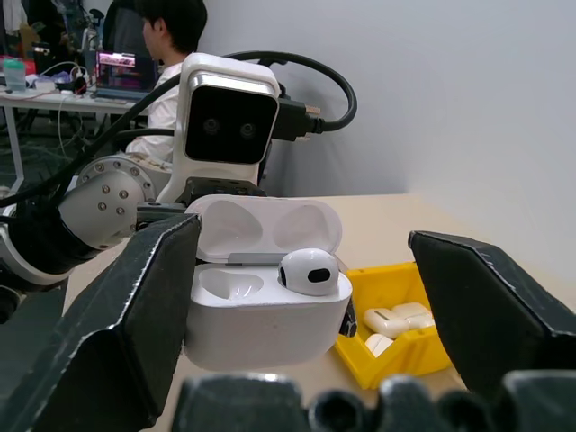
Checking: how far is the white case near (265, 310) from my camera right now?
a. 100 mm
b. 55 mm
Answer: a
What distance separates pixel (213, 252) from the camera?
a. 116 mm
b. 232 mm
c. 164 mm
d. 329 mm
Answer: a
I need to know which is nearer the camera, pixel (118, 160) or pixel (234, 250).
a. pixel (234, 250)
b. pixel (118, 160)
Answer: a
What depth would a depth sensor at the camera report for pixel (193, 183)?
a. 319 mm
b. 176 mm
Answer: b
What's nearer the camera in this picture, pixel (409, 189) or pixel (465, 301)?
a. pixel (465, 301)
b. pixel (409, 189)
Answer: a
What is the Euclidean distance between the white case near (265, 310) and pixel (409, 189)?
a. 1815 mm
b. 872 mm
c. 1258 mm
d. 2618 mm
Answer: b
Depth reading at pixel (177, 220)?
a. 124 mm
b. 87 mm
Answer: b
